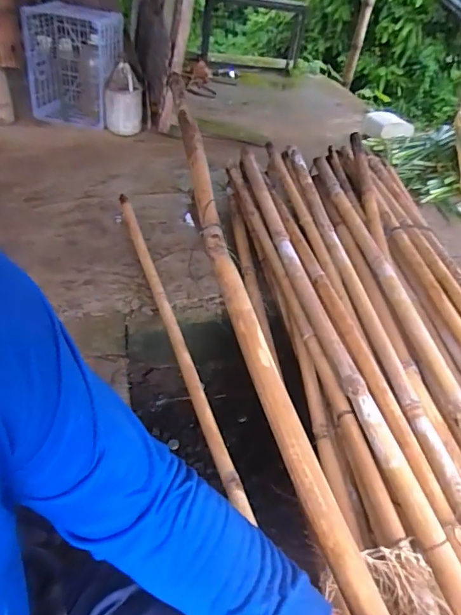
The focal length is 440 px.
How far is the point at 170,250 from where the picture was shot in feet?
4.00

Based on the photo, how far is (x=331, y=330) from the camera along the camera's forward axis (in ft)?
2.76

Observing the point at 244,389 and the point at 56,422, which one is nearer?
the point at 56,422

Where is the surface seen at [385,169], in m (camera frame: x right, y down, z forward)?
(0.470, -0.418, 1.331)

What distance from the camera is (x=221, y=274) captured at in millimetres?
668

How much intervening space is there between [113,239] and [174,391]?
449 mm

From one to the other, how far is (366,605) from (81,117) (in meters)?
1.94

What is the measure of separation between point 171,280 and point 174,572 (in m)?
0.81

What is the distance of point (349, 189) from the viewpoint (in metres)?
1.29

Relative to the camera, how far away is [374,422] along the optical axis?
0.70m

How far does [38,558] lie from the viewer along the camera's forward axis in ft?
1.49

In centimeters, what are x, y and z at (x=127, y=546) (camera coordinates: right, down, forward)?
(-8.3, 19.1, 35.3)

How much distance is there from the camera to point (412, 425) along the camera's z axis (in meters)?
0.74

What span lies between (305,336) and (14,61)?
145.7cm

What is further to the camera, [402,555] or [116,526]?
[402,555]

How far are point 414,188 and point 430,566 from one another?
1.43m

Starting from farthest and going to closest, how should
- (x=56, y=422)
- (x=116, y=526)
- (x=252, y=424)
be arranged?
1. (x=252, y=424)
2. (x=116, y=526)
3. (x=56, y=422)

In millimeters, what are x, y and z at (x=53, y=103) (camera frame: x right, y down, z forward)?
(-748, -861, 1860)

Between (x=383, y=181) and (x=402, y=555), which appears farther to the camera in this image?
(x=383, y=181)

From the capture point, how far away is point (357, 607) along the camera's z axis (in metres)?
0.40

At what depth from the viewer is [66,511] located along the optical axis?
0.32 metres

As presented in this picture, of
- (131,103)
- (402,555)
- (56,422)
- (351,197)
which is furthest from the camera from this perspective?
(131,103)

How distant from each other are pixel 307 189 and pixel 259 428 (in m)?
0.64
